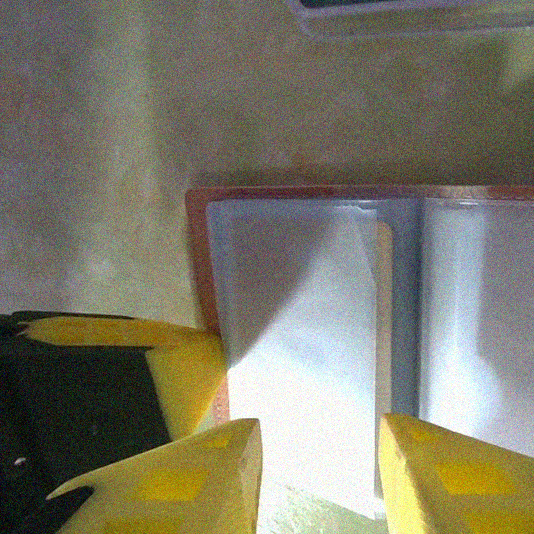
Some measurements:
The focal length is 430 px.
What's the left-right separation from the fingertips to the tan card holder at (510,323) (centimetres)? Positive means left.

-4.5

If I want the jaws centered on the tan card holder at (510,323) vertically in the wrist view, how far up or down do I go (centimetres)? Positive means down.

-1.7

